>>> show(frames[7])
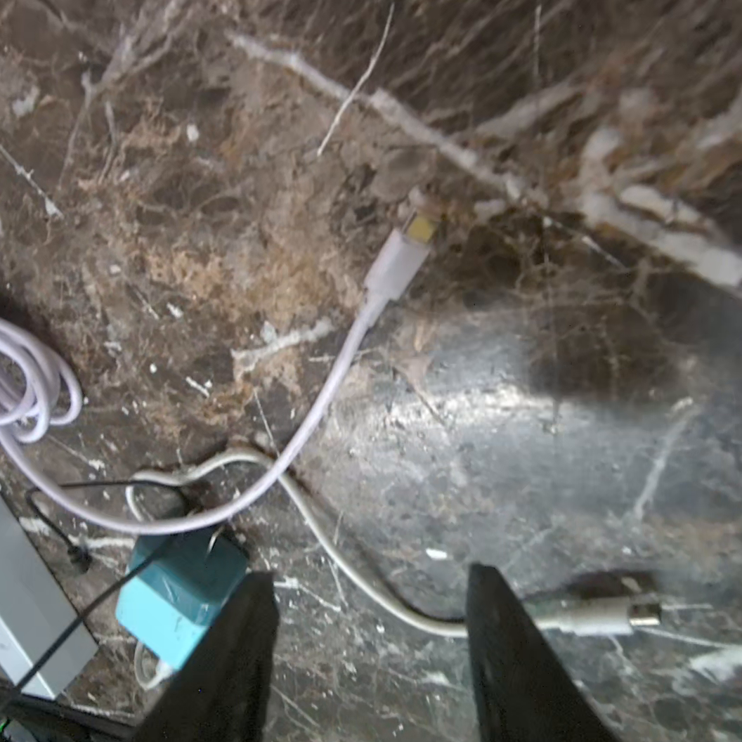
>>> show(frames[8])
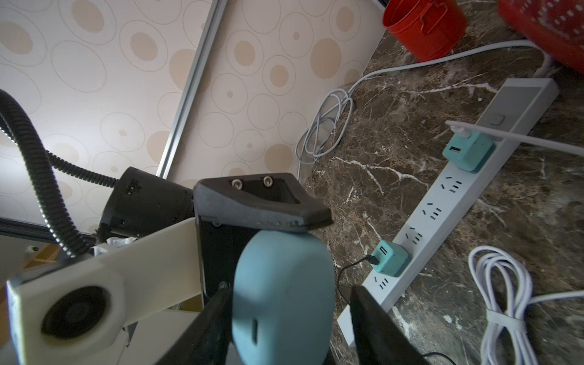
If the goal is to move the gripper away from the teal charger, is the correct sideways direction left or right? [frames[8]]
left
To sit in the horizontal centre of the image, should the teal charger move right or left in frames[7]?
right
